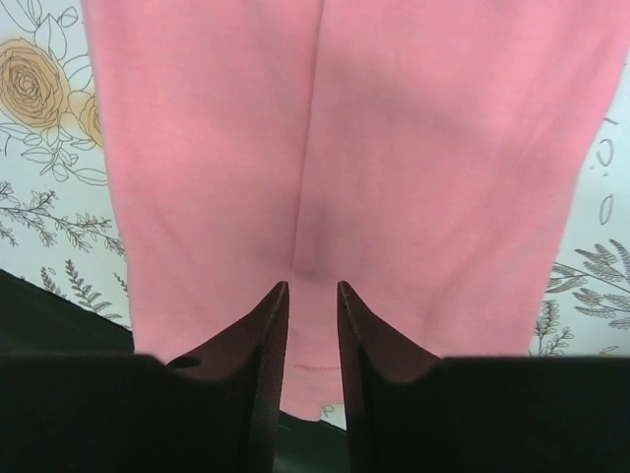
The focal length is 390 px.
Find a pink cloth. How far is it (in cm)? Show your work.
Location: (392, 147)
Edges: (115, 209), (568, 209)
Size in pixels = 568 - 115 = 453 px
True size: about 21.1 cm
Depth = focal length * true size / size in pixels = 390 * 21.1 / 453 = 18.2 cm
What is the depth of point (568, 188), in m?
0.16
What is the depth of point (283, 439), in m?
0.24
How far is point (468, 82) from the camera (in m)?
0.15
